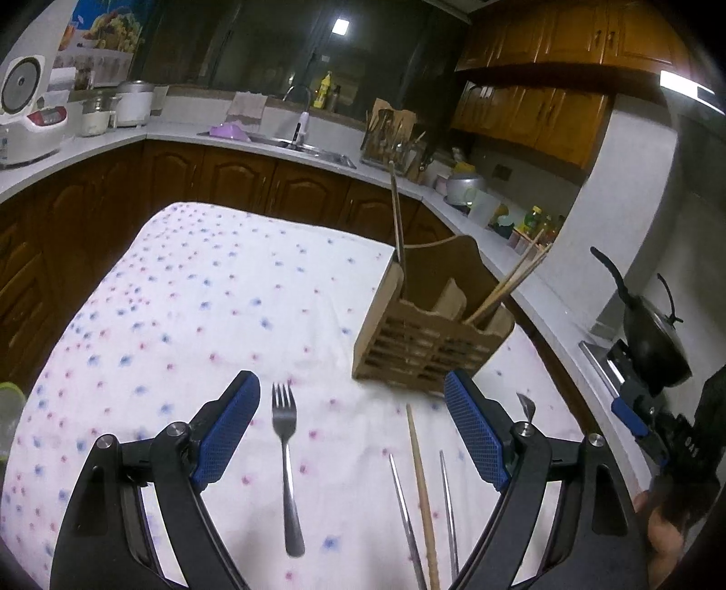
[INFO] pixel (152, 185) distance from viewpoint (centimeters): 105
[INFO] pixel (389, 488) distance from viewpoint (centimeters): 22
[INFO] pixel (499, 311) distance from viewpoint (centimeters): 29
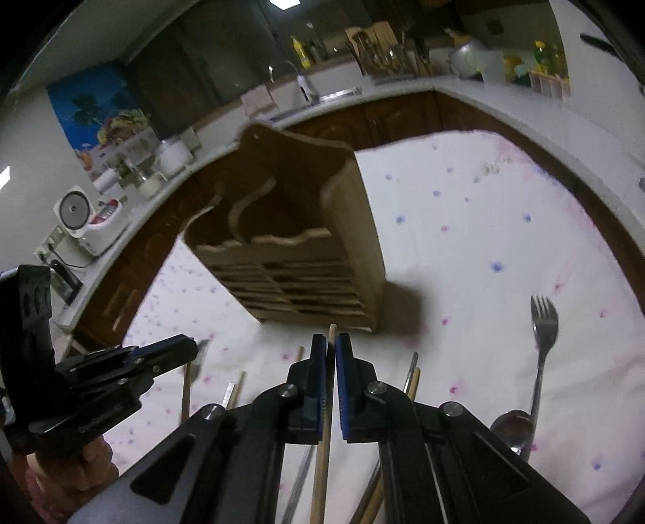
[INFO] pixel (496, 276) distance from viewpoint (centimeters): 20
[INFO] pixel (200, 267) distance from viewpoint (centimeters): 41
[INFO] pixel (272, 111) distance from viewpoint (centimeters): 143
